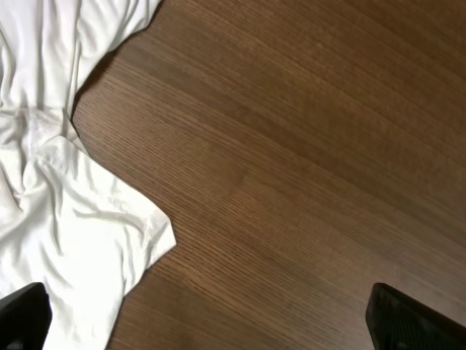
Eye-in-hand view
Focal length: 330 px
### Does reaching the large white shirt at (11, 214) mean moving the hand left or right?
left

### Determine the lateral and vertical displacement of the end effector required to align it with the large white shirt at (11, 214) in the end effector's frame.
132 millimetres left / 42 millimetres down

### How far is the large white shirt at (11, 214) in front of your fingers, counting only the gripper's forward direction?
114 millimetres

